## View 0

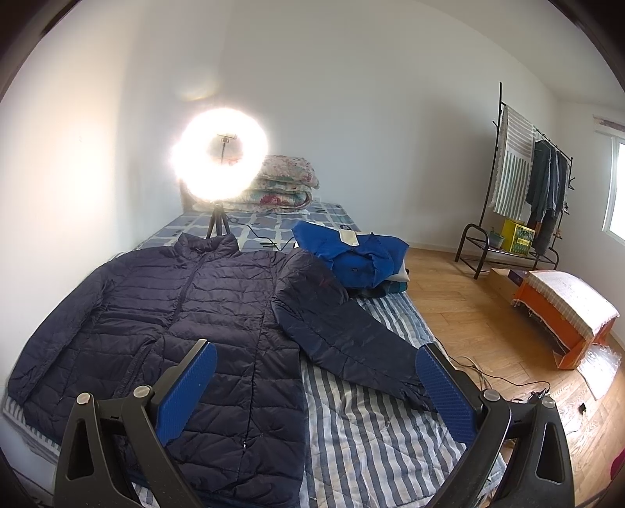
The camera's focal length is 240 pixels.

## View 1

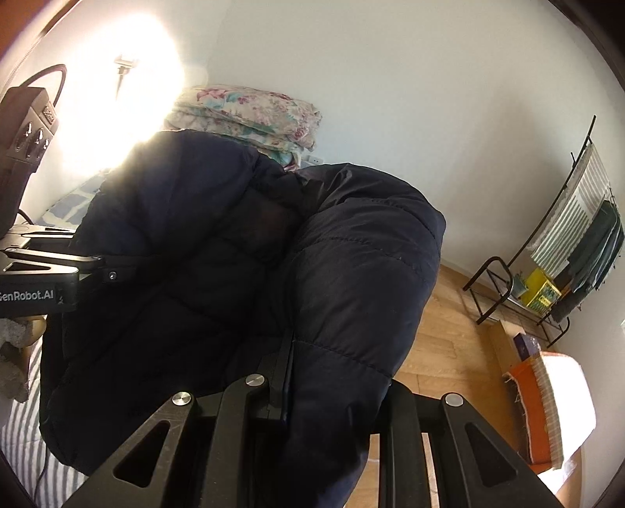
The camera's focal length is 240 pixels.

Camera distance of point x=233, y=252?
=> 0.18 meters.
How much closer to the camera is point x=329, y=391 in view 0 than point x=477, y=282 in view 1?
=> 1.20 meters.
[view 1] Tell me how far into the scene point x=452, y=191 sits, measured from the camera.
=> 1.30 meters.
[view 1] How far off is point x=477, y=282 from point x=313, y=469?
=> 1.95 meters.
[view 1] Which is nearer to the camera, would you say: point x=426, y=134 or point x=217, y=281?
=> Point x=217, y=281.
